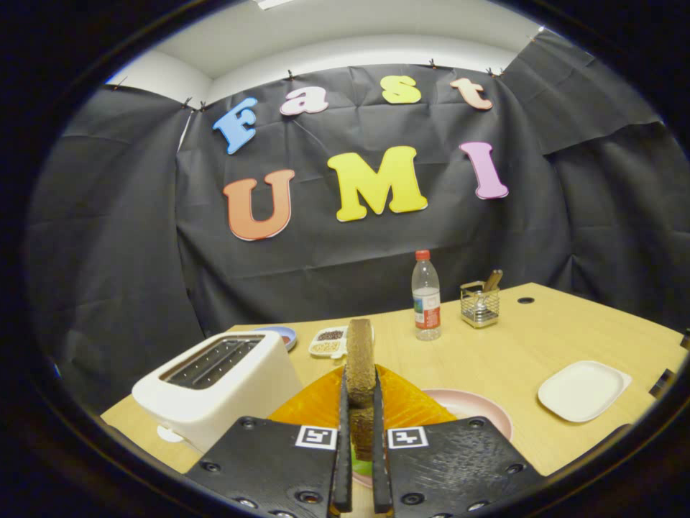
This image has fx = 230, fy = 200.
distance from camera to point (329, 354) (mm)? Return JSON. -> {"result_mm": 480}
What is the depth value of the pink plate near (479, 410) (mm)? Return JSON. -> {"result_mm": 189}
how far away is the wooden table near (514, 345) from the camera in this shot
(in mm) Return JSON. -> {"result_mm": 337}
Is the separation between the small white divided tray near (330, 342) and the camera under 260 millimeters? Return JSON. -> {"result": false}
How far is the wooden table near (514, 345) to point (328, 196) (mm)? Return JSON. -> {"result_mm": 825}
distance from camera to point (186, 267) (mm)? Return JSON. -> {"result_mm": 828}
